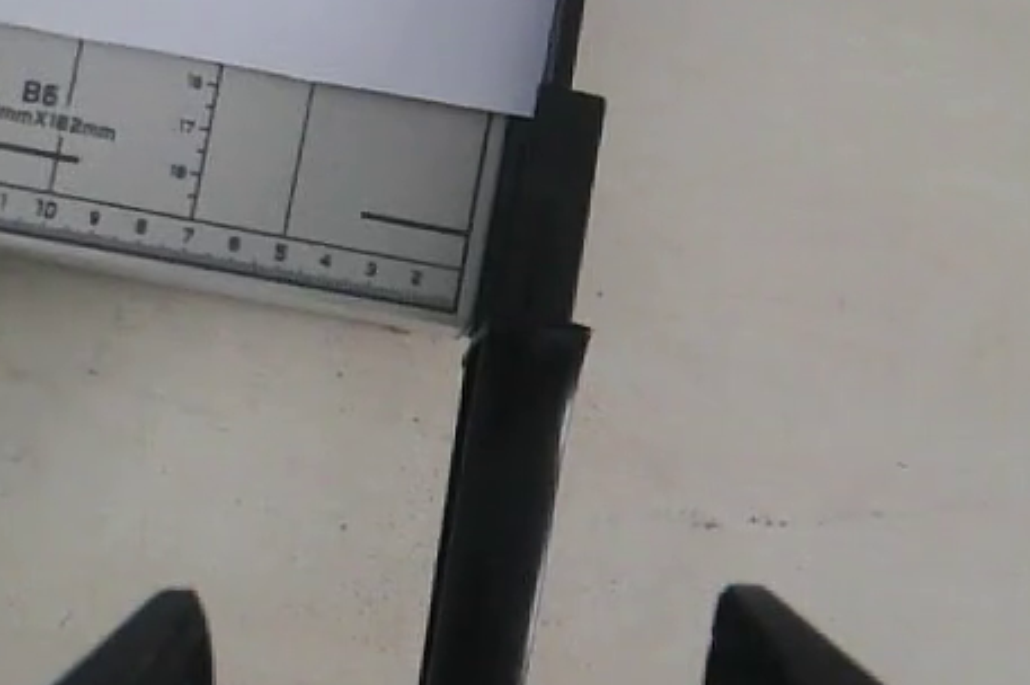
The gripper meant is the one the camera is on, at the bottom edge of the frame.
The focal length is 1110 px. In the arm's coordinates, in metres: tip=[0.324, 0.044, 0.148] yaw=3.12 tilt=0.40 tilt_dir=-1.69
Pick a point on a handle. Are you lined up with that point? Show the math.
Handle: at (492, 553)
Where the gripper would land: (421, 523)
Error right in the image ~ 0.010 m
Error up in the image ~ 0.003 m
Image right, in the arm's axes = (cos(yaw), sin(yaw)) = (cos(3.12), sin(3.12)) = (-1.000, 0.022)
Image up, in the arm's axes = (-sin(yaw), cos(yaw)) = (-0.022, -1.000)
Move = error right * image right + error up * image up = 0.010 * (-1.000, 0.022) + 0.003 * (-0.022, -1.000) = (-0.010, -0.003) m
Goal = tip + move = (0.324, 0.044) + (-0.010, -0.003) = (0.314, 0.041) m
Distance to move = sqrt((-0.010)**2 + (-0.003)**2) = 0.010 m
Lined up (within 0.02 m)? 0.010 < 0.02, so yes
